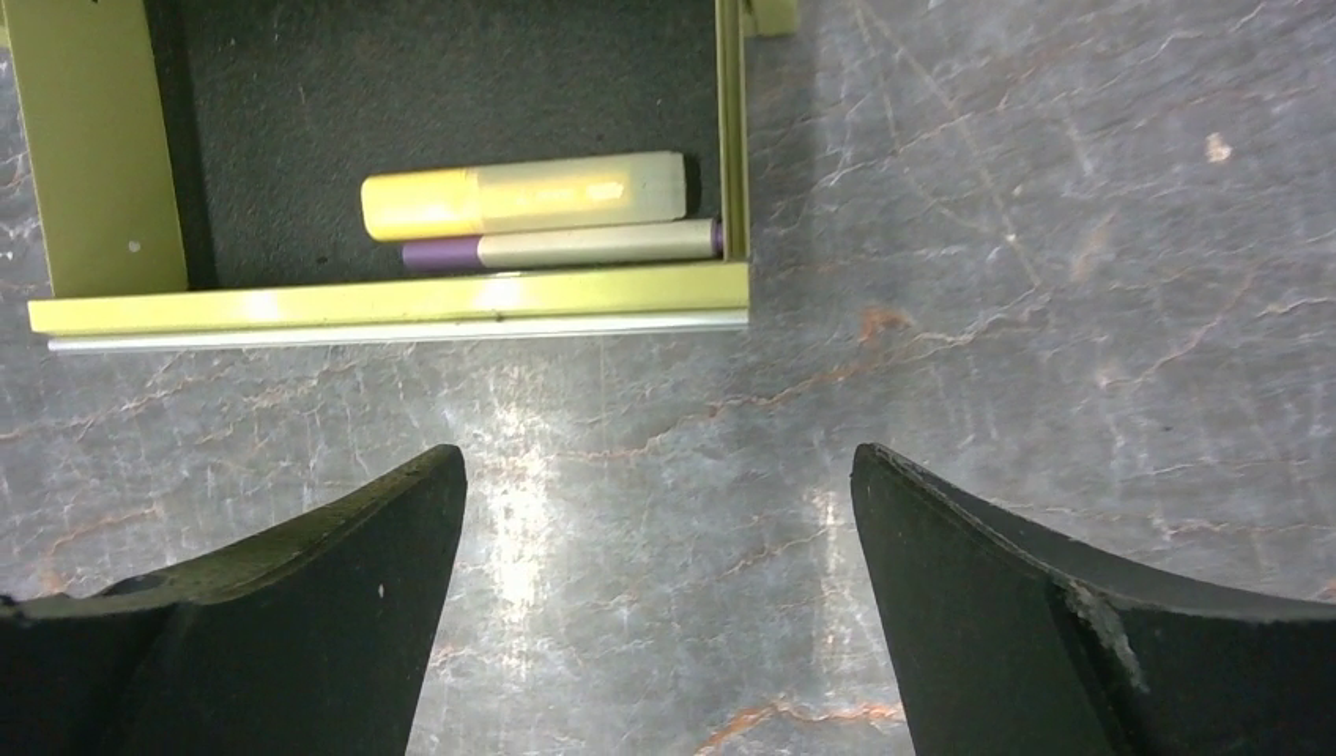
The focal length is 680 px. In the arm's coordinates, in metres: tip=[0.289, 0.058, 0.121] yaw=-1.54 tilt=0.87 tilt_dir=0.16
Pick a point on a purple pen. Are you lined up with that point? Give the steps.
Purple pen: pixel (561, 246)
Going straight down, the gripper lands at: (708, 415)
Error right in the picture ≈ -0.050 m
Error up in the picture ≈ 0.063 m
Picture right, in the arm's axes = (cos(yaw), sin(yaw)) = (cos(-1.54), sin(-1.54)) = (0.031, -1.000)
Picture up, in the arm's axes = (-sin(yaw), cos(yaw)) = (1.000, 0.031)
Move = error right × picture right + error up × picture up = -0.050 × (0.031, -1.000) + 0.063 × (1.000, 0.031) = (0.061, 0.052) m
Goal = tip + move = (0.289, 0.058) + (0.061, 0.052) = (0.350, 0.110) m
Length of the move = √(0.061² + 0.052²) = 0.080 m
Lined up (within 0.02 m)? 0.080 ≥ 0.02, so no
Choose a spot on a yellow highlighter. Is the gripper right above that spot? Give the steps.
Yellow highlighter: pixel (519, 197)
Going straight down, the gripper lands at: (708, 415)
Error right in the picture ≈ -0.064 m
Error up in the picture ≈ 0.079 m
Picture right, in the arm's axes = (cos(yaw), sin(yaw)) = (cos(-1.54), sin(-1.54)) = (0.031, -1.000)
Picture up, in the arm's axes = (-sin(yaw), cos(yaw)) = (1.000, 0.031)
Move = error right × picture right + error up × picture up = -0.064 × (0.031, -1.000) + 0.079 × (1.000, 0.031) = (0.077, 0.066) m
Goal = tip + move = (0.289, 0.058) + (0.077, 0.066) = (0.366, 0.124) m
Length of the move = √(0.077² + 0.066²) = 0.101 m
Lined up (within 0.02 m)? 0.101 ≥ 0.02, so no
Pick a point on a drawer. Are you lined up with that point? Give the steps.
Drawer: pixel (394, 300)
Going straight down, the gripper lands at: (708, 415)
Error right in the picture ≈ -0.089 m
Error up in the picture ≈ 0.040 m
Picture right, in the arm's axes = (cos(yaw), sin(yaw)) = (cos(-1.54), sin(-1.54)) = (0.031, -1.000)
Picture up, in the arm's axes = (-sin(yaw), cos(yaw)) = (1.000, 0.031)
Move = error right × picture right + error up × picture up = -0.089 × (0.031, -1.000) + 0.040 × (1.000, 0.031) = (0.037, 0.090) m
Goal = tip + move = (0.289, 0.058) + (0.037, 0.090) = (0.326, 0.148) m
Length of the move = √(0.037² + 0.090²) = 0.097 m
Lined up (within 0.02 m)? 0.097 ≥ 0.02, so no
